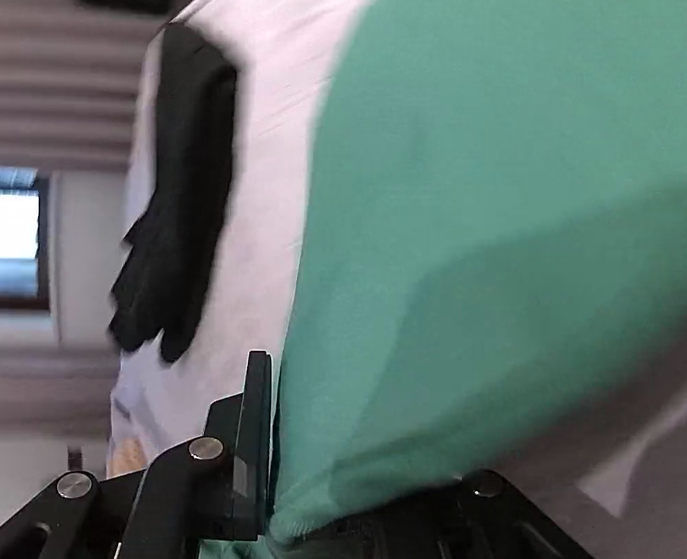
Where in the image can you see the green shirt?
(527, 173)

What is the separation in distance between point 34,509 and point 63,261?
205.2 centimetres

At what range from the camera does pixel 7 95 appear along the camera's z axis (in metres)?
1.08

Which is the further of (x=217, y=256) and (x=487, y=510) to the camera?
(x=217, y=256)

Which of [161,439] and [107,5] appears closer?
[161,439]

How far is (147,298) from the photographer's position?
46.5 cm

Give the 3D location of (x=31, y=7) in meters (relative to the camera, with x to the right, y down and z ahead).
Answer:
(-1.064, -0.967, 0.962)

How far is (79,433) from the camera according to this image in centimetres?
203.8

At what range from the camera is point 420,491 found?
0.08 m

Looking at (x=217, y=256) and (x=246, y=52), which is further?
(x=217, y=256)

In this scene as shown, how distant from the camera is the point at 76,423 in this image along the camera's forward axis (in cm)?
198.3

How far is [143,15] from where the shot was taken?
3.978ft

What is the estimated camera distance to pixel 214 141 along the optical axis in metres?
0.35

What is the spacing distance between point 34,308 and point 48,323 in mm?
131

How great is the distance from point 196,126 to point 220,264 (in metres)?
0.14

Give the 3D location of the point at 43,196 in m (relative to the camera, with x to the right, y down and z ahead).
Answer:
(-1.371, -0.376, 1.580)

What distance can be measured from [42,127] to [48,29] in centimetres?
38.9

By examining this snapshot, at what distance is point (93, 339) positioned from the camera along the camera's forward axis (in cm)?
189.0
